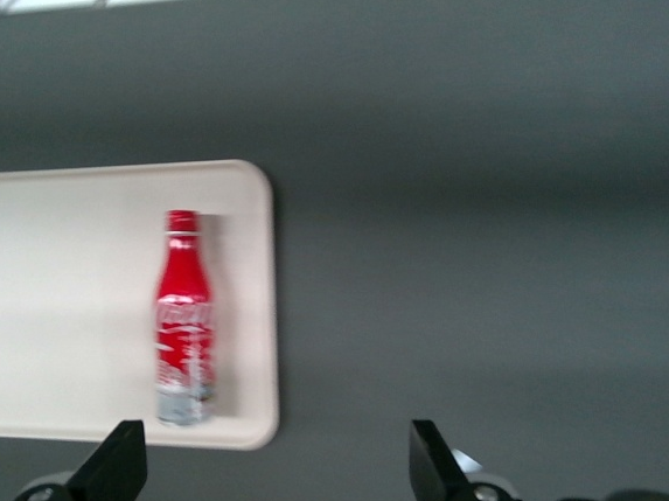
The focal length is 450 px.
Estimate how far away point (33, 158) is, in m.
0.45
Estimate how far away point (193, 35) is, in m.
0.42
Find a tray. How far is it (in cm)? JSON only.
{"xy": [42, 262], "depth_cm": 45.8}
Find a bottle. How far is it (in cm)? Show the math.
Location: (185, 378)
Edges: (185, 210), (185, 424)
Apparent size = 424 - 210 = 214 px
Actual size: about 19.5 cm
Depth = focal length * actual size / apparent size = 450 * 19.5 / 214 = 41.0 cm
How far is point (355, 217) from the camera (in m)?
0.41
